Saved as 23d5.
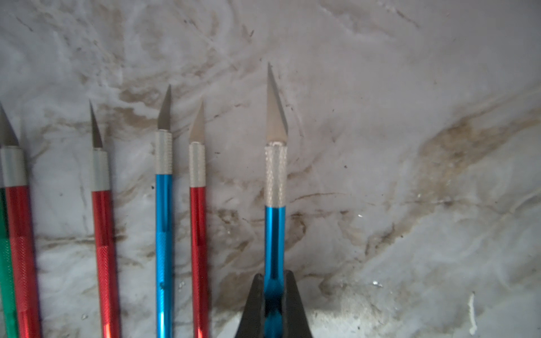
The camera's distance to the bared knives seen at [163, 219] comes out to 9.8cm.
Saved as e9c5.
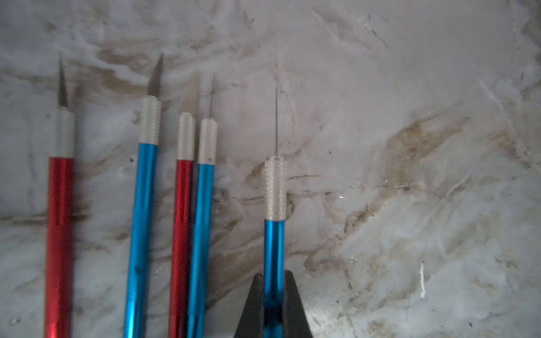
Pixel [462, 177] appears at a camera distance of 11.3cm.
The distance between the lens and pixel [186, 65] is 9.6cm.
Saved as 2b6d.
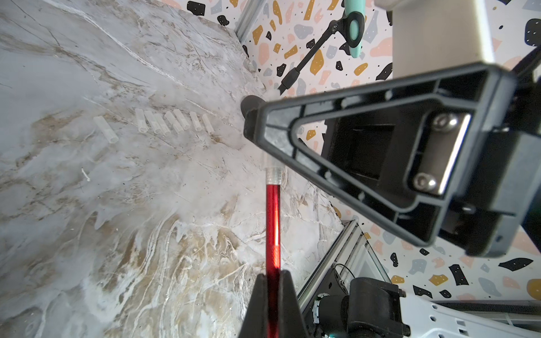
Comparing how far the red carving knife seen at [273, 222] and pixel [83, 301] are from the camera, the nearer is the red carving knife seen at [273, 222].
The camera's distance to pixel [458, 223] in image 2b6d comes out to 8.3cm.
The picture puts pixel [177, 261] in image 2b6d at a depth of 26.4cm.
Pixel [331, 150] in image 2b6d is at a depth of 12.9cm.
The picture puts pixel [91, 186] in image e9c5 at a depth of 9.0cm.
